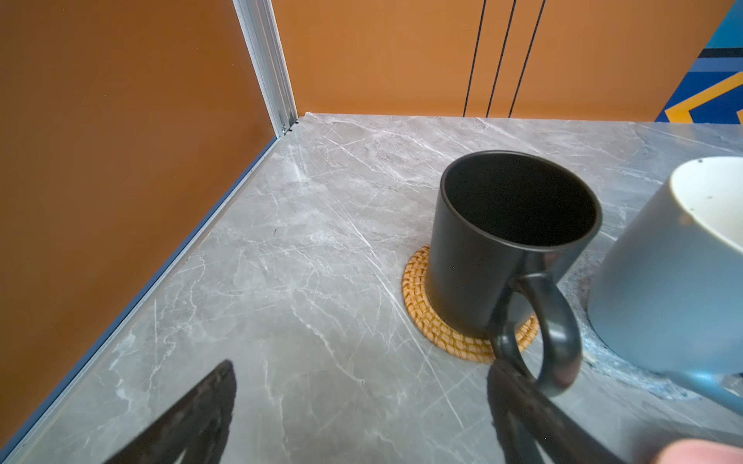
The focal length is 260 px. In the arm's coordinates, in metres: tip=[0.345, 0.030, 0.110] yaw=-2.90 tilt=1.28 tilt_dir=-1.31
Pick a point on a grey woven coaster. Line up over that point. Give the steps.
Grey woven coaster: at (595, 353)
Where the gripper would land: (369, 437)
Error right in the picture ≈ 0.156 m
Error up in the picture ≈ 0.039 m
Picture right, in the arm's axes = (cos(yaw), sin(yaw)) = (cos(-2.90), sin(-2.90)) = (-0.971, -0.239)
Picture up, in the arm's axes = (-sin(yaw), cos(yaw)) = (0.239, -0.971)
Move = error right × picture right + error up × picture up = 0.156 × (-0.971, -0.239) + 0.039 × (0.239, -0.971) = (-0.142, -0.075) m
New position = tip + move = (0.345, 0.030) + (-0.142, -0.075) = (0.203, -0.045) m
Length of the move = √((-0.142)² + (-0.075)²) = 0.161 m
Lined up already (within 0.02 m)? 0.161 ≥ 0.02, so no
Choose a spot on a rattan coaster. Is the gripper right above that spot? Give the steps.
Rattan coaster: at (416, 293)
Where the gripper would land: (369, 437)
Error right in the picture ≈ 0.041 m
Error up in the picture ≈ 0.089 m
Picture right, in the arm's axes = (cos(yaw), sin(yaw)) = (cos(-2.90), sin(-2.90)) = (-0.971, -0.239)
Picture up, in the arm's axes = (-sin(yaw), cos(yaw)) = (0.239, -0.971)
Move = error right × picture right + error up × picture up = 0.041 × (-0.971, -0.239) + 0.089 × (0.239, -0.971) = (-0.019, -0.096) m
New position = tip + move = (0.345, 0.030) + (-0.019, -0.096) = (0.326, -0.066) m
Length of the move = √((-0.019)² + (-0.096)²) = 0.098 m
Lined up (within 0.02 m)? 0.098 ≥ 0.02, so no
